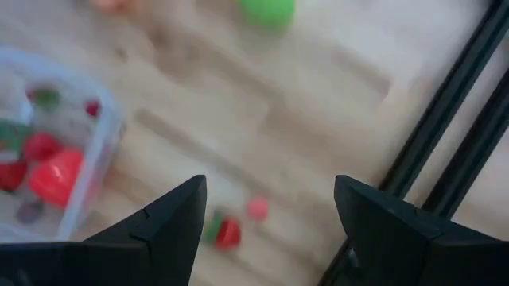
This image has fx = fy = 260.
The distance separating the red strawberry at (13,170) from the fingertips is 12.4 inches.
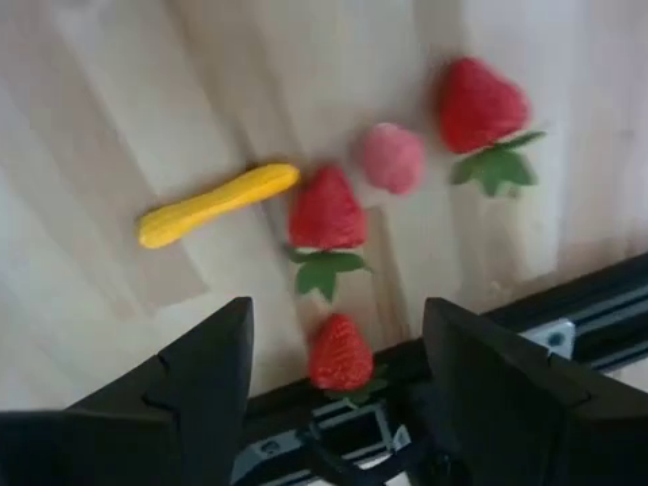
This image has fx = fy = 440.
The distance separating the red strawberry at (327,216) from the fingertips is 2.6 inches.
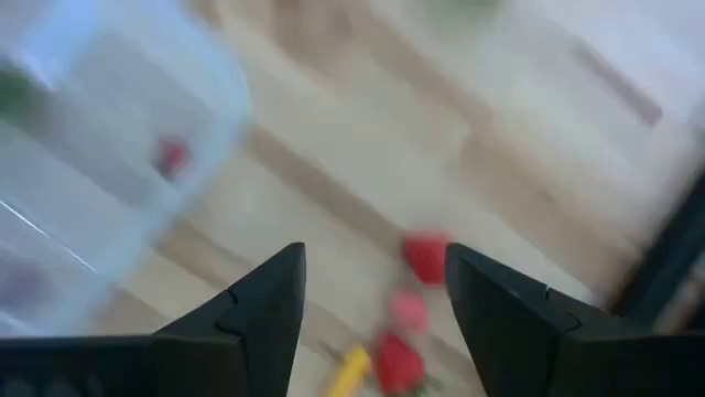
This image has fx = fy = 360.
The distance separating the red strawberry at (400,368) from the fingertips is 5.4 inches.
